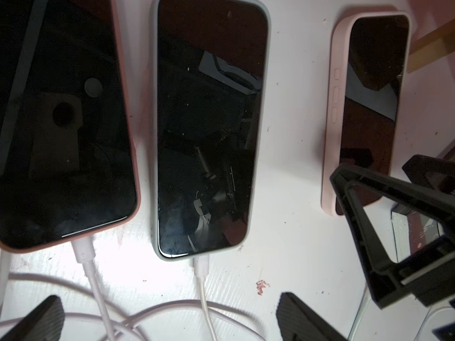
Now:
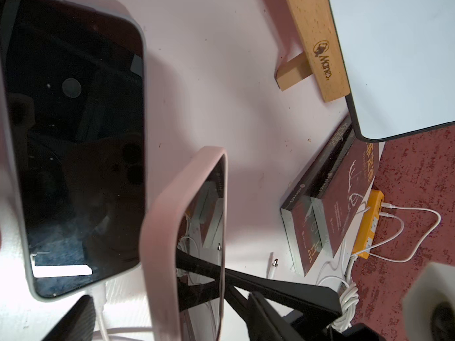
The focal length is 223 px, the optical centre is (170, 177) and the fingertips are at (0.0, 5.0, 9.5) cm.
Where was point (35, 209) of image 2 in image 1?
[167, 176]
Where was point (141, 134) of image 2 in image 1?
[257, 116]
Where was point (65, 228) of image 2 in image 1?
[185, 198]
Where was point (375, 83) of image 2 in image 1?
out of view
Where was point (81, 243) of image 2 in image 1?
[196, 214]
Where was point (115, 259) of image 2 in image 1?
[220, 234]
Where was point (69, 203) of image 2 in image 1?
[190, 175]
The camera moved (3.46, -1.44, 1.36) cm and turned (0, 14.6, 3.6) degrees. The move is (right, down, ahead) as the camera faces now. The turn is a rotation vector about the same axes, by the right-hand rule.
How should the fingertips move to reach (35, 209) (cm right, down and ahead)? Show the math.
In image 1: (167, 176)
Lens distortion: small
Corrected for the turn = (167, 176) rotated by (0, -14.6, -3.6) degrees = (109, 178)
Shift in x = 109 - 35 = 74 px
Pixels from centre = 109 - 170 = -61 px
Depth = (focal length * move right - pixels from centre * move ahead) / shift = (223 * 3.46 - (-61) * 1.36) / 74 = (771.58 - (-82.96)) / 74 = 854.54 / 74 = 11.5 cm
Right of the camera ~ -6.9 cm
Down from the camera ~ 1.5 cm
From the fingertips = (right, down, depth) - fingertips = (-6.9, 1.5, 11.5) - (0.0, 5.0, 9.5) = (-6.9, -3.5, 2.0) cm
Between the fingers? no
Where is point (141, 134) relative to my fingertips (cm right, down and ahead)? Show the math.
In image 1: (257, 116)
Lens distortion: small
Corrected for the turn = (257, 116) rotated by (0, -14.6, -3.6) degrees = (193, 116)
Shift in x = 193 - 141 = 52 px
Pixels from centre = 193 - 170 = 23 px
Depth = (focal length * move right - pixels from centre * move ahead) / shift = (223 * 3.46 - 23 * 1.36) / 52 = (771.58 - 31.28) / 52 = 740.3 / 52 = 14.2 cm
Right of the camera = (x - centre x) * depth / focal length = (141 - 170) * 14.2 / 223 = -1.8 cm
Down from the camera = (y - centre y) * depth / focal length = (134 - 177) * 14.2 / 223 = -2.7 cm
From the fingertips = (right, down, depth) - fingertips = (-1.8, -2.7, 14.2) - (0.0, 5.0, 9.5) = (-1.8, -7.7, 4.7) cm
Between the fingers? no
